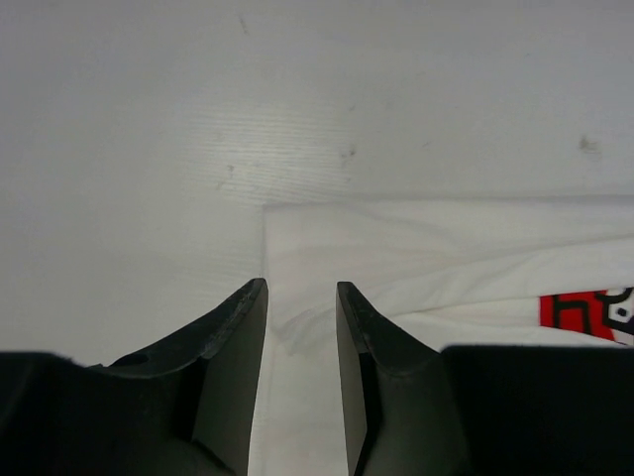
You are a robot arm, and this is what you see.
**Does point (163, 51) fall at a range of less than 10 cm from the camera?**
No

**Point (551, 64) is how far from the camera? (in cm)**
30.9 cm.

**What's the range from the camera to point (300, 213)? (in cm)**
It's roughly 30.5 cm from the lens.

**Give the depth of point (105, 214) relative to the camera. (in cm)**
Around 30.2 cm.

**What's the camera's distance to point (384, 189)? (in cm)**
I'd say 30.6 cm.

